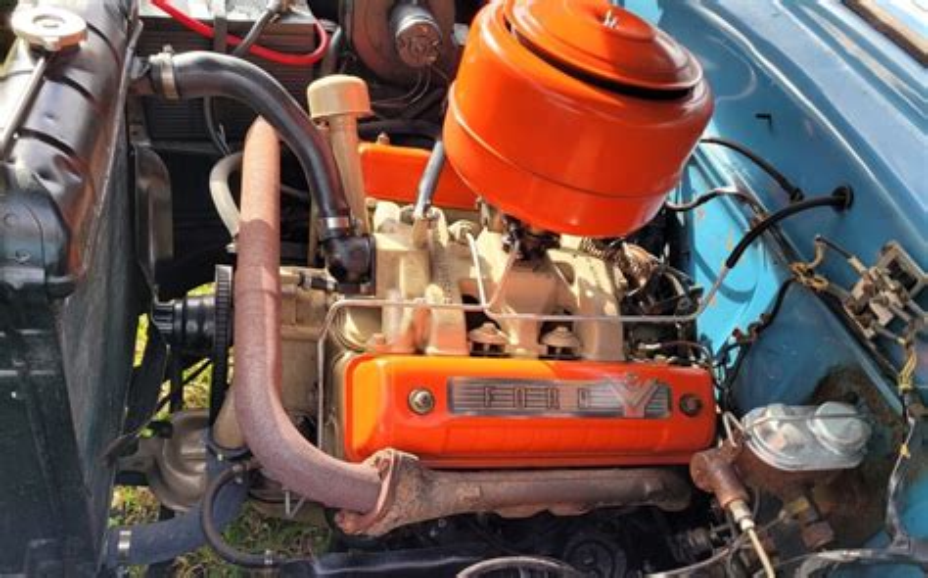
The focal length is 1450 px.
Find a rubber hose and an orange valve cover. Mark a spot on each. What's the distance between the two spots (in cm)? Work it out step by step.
Rubber hose: at (267, 106), depth ≈ 194.5 cm
Orange valve cover: at (527, 410), depth ≈ 189.8 cm
Offset in the image plane ≈ 53.3 cm
Depth offset = 194.5 − 189.8 = 4.7 cm
Straight-line distance = √(offset in the image plane² + depth offset²) = √(53.3² + 4.7²) = 53.5 cm
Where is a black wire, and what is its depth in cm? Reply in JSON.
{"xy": [788, 212], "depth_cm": 194.6}
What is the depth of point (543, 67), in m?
1.737
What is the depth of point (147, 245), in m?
2.149
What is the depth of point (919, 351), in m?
1.766
